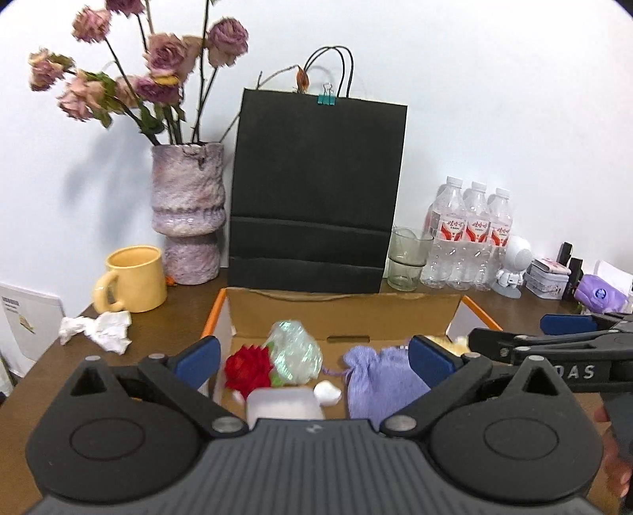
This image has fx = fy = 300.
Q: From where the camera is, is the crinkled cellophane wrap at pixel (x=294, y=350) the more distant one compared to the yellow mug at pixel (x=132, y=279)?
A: No.
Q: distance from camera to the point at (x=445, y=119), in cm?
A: 49.6
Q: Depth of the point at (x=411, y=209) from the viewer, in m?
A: 0.569
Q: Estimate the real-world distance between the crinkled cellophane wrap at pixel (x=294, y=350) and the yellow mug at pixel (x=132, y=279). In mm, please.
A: 266
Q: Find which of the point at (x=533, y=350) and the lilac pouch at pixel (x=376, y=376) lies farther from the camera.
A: lilac pouch at pixel (x=376, y=376)
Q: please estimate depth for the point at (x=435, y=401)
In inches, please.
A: 2.6
